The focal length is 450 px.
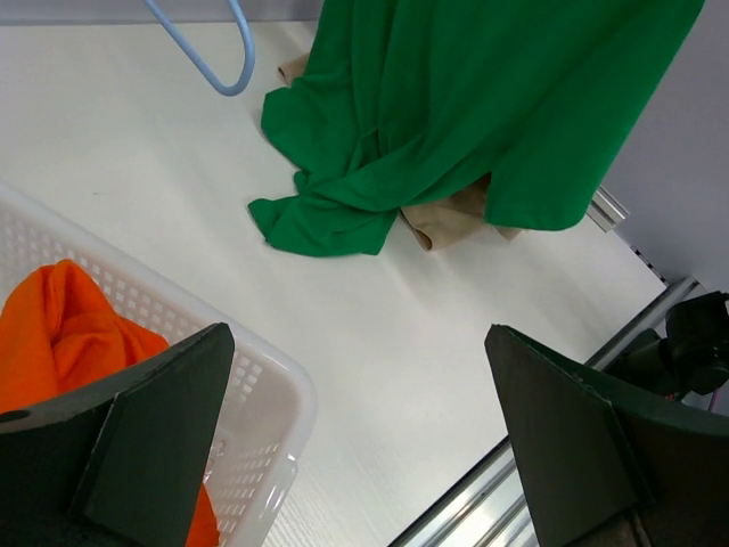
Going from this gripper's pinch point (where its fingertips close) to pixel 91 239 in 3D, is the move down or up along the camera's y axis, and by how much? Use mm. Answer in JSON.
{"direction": "up", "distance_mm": 46}

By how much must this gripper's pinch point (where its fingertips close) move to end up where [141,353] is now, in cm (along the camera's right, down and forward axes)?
(-14.9, 3.2, 14.7)

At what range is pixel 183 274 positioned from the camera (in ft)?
1.43

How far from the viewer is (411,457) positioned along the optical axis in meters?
0.42

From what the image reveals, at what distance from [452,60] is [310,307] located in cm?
29.3

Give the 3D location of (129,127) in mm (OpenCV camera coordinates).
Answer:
(-274, -174, 509)

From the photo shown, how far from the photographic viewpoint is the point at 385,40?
53.7 centimetres

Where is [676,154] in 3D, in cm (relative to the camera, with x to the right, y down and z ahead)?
(49.6, -19.7, 70.2)

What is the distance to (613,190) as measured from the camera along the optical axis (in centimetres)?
78.9

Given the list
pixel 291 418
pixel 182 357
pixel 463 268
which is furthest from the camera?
pixel 463 268

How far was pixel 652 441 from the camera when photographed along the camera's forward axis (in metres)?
0.07

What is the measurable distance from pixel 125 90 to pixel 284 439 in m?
0.48

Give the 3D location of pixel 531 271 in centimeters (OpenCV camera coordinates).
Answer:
(23.2, -0.8, 62.2)

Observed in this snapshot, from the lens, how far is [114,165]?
0.47m

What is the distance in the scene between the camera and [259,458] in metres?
0.30

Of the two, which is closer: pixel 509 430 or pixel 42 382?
pixel 509 430

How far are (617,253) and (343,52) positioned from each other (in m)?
0.53

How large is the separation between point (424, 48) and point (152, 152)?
1.075 ft

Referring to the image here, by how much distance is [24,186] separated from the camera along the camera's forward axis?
1.397 feet

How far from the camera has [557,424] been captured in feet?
0.32

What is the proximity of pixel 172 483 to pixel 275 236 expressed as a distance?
399 mm

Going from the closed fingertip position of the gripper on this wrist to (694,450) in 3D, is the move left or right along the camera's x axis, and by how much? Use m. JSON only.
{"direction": "right", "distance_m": 0.045}

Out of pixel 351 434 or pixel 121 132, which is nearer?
pixel 351 434

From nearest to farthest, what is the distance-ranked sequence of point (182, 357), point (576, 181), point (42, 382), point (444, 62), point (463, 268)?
1. point (182, 357)
2. point (42, 382)
3. point (576, 181)
4. point (444, 62)
5. point (463, 268)

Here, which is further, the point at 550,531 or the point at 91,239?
the point at 91,239

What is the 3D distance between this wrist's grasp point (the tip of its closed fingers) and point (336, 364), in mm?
302

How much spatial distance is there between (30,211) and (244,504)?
247 mm
